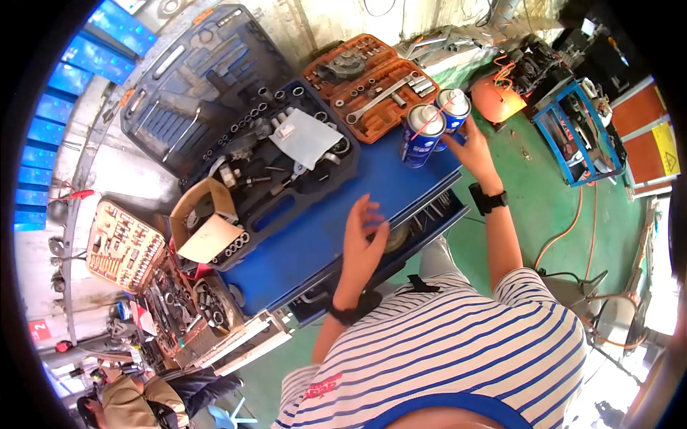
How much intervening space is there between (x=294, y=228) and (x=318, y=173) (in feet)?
0.452

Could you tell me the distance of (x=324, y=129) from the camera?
426mm

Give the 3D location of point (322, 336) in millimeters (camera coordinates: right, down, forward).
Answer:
(-51, 194, 365)

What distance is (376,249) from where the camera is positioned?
0.338 meters

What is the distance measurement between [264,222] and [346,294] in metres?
0.240

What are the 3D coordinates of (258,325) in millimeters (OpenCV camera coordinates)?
(-336, 345, 696)

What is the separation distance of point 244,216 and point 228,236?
5.9 centimetres

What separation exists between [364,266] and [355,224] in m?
0.067

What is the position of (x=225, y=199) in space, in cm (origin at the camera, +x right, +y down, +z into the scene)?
(-27.2, -6.7, 41.9)

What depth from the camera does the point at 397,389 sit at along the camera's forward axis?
15.8 centimetres

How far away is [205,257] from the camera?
44.0 cm

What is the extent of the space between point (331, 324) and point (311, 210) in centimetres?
25.5

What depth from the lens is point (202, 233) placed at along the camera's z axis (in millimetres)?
383

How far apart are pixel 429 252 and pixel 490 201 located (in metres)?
0.458

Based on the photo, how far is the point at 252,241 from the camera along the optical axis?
454 mm

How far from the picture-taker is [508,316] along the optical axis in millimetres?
175

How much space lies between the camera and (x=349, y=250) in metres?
0.343

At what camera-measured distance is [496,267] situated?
1.140 ft
